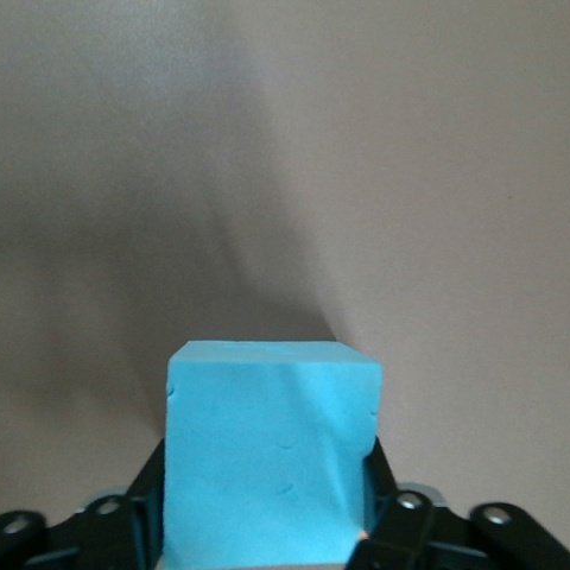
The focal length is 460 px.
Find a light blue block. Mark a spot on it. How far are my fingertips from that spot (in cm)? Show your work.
Where the fingertips would meet: at (270, 454), depth: about 16.4 cm
Light blue block: at (272, 420), depth: about 12.8 cm
Ahead = object depth - fingertip depth = 12.8 - 16.4 = -3.6 cm
Right of the fingertips: about 0.3 cm
Down from the fingertips: about -2.2 cm
Total distance = sqrt(ahead^2 + right^2 + down^2) = sqrt((-3.6)^2 + 0.3^2 + (-2.2)^2) = 4.2 cm
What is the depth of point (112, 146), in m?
0.177
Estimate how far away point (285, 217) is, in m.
0.187
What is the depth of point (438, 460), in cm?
19.6
